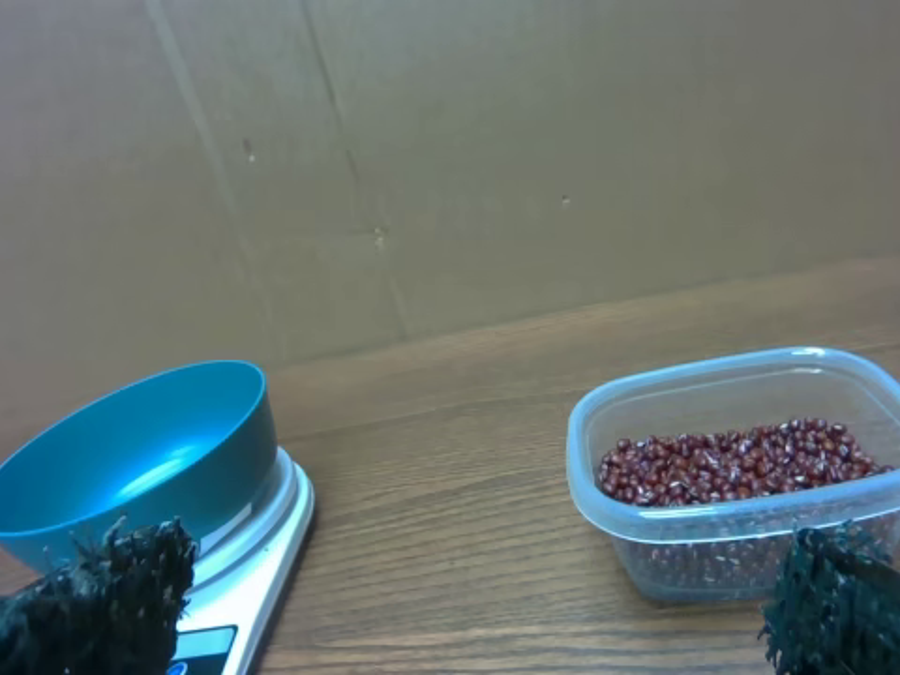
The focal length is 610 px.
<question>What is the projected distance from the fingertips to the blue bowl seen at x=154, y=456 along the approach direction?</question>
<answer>~0.285 m.</answer>
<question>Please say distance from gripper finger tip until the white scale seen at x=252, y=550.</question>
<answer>~0.312 m.</answer>
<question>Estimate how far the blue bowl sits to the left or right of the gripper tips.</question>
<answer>Left: 0.242 m.</answer>
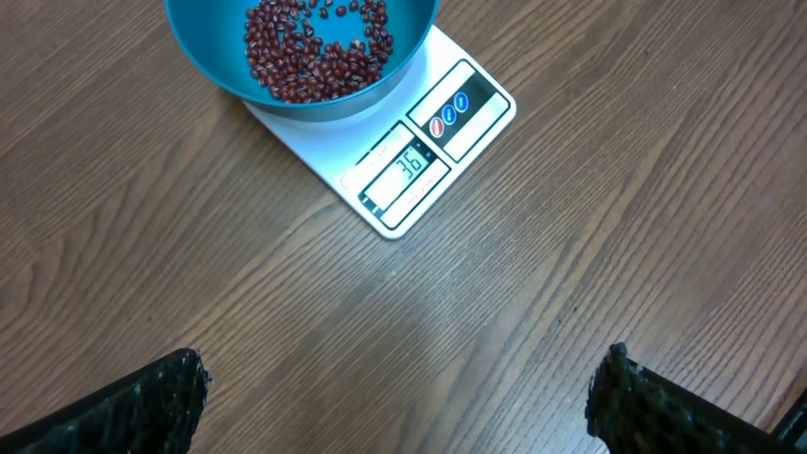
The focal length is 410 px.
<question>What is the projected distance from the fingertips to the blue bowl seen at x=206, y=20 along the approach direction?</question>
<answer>~0.228 m.</answer>
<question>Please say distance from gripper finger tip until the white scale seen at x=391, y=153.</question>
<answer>~0.236 m.</answer>
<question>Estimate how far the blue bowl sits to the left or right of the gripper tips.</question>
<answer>Left: 0.130 m.</answer>
